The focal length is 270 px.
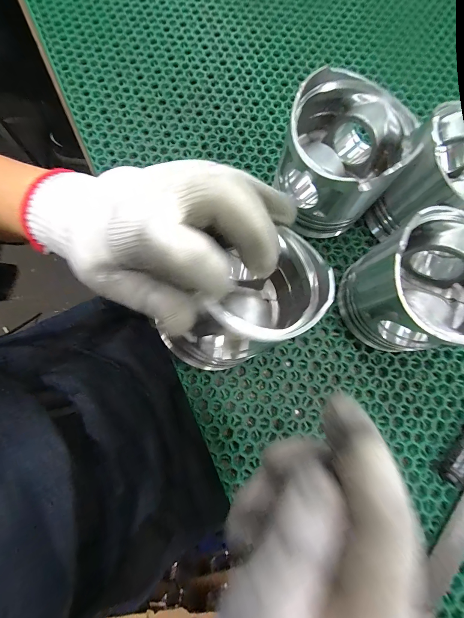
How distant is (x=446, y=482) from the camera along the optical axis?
22.1 centimetres

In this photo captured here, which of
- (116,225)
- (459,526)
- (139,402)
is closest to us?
(116,225)

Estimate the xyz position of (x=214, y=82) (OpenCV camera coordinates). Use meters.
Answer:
(-0.020, -0.255, 0.300)

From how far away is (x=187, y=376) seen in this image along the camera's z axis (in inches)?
9.27

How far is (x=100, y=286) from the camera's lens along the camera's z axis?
147mm

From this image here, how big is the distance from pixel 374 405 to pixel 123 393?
28.0 cm

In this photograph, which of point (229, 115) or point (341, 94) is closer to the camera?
point (341, 94)

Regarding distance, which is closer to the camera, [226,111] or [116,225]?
[116,225]

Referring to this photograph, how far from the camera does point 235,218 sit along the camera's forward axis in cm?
11.9

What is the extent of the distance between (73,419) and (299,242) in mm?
265

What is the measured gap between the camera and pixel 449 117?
205mm

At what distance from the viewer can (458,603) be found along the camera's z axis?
0.667 ft

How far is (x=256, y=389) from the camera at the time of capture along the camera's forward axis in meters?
0.235

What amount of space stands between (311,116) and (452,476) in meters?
0.313

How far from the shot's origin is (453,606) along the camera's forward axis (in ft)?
0.669

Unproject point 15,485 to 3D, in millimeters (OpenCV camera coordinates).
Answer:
(-134, 109, 165)

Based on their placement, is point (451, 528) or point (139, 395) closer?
point (451, 528)

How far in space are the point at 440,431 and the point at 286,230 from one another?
219 mm

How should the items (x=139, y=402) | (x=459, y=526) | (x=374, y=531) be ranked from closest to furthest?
(x=374, y=531) < (x=459, y=526) < (x=139, y=402)

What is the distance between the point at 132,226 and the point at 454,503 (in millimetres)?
312

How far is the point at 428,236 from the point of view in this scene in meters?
0.194

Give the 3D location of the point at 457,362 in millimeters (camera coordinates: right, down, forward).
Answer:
(204, 49, 241)

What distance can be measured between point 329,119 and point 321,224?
9.0 centimetres
